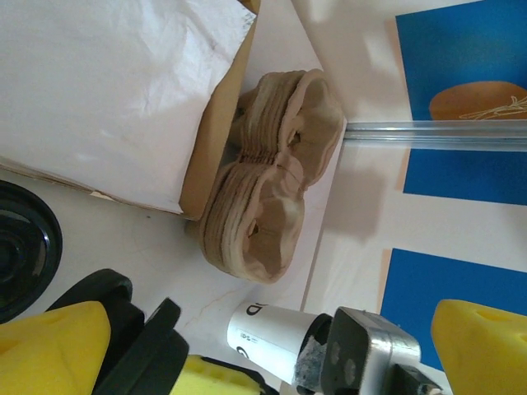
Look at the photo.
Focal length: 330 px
<question>With respect to the TCP, which is closer, the dark round lid at [20, 247] or the white printed cylinder at [268, 333]?</question>
<answer>the dark round lid</answer>
